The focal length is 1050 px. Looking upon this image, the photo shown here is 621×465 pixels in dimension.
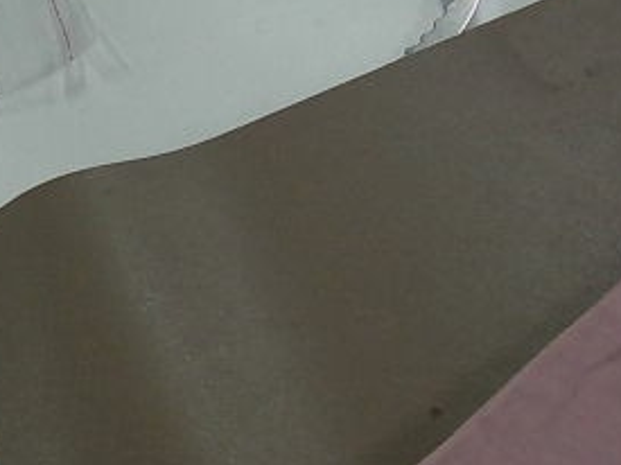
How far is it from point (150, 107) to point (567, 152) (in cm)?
23.0

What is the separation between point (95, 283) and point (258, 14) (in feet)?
0.791

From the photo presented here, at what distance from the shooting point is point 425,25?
0.502m

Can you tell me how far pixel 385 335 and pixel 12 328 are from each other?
110mm

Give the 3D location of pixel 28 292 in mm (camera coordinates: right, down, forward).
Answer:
(-86, 18, 314)

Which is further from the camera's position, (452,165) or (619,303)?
(452,165)

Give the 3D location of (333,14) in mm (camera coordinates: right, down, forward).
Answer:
(10, -103, 512)

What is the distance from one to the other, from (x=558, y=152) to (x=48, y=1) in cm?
31.5

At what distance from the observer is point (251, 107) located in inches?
19.12

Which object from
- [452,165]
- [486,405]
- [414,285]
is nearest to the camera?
[486,405]

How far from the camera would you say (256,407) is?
285 mm

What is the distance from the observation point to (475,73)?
1.126 feet

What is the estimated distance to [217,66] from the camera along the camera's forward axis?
50.2 centimetres

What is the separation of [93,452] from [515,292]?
126mm

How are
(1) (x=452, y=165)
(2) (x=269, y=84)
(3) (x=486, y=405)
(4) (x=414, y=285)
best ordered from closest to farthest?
(3) (x=486, y=405), (4) (x=414, y=285), (1) (x=452, y=165), (2) (x=269, y=84)

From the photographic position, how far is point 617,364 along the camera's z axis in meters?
0.283

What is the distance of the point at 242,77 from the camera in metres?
0.496

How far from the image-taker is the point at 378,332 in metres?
0.295

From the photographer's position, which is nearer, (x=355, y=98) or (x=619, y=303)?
(x=619, y=303)

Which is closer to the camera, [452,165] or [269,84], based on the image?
[452,165]

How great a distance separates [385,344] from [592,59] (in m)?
0.118

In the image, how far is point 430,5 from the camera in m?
0.508

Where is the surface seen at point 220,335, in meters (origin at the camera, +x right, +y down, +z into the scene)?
(-0.026, 0.029, 0.299)
